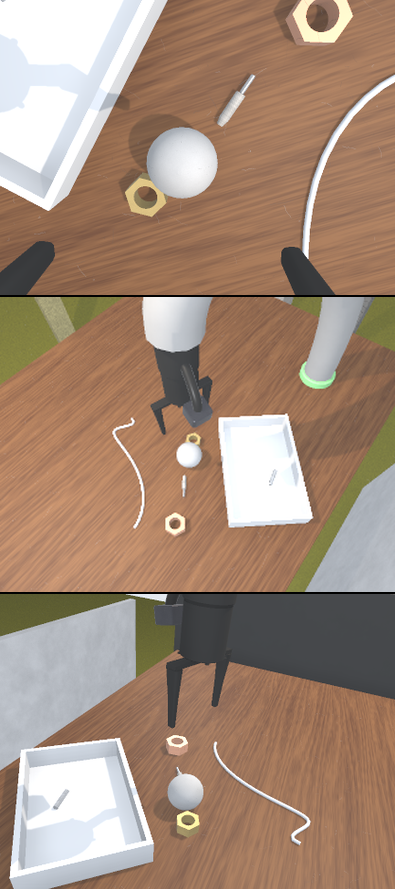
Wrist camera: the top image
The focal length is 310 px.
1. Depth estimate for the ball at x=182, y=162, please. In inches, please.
8.6 in
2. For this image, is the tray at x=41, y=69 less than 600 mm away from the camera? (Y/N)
Y
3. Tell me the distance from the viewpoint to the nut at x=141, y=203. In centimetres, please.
27.5 cm
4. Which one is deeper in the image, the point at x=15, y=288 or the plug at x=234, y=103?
the plug at x=234, y=103
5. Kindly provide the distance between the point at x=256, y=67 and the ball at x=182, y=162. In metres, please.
0.106 m
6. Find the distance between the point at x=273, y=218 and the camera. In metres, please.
0.286 m
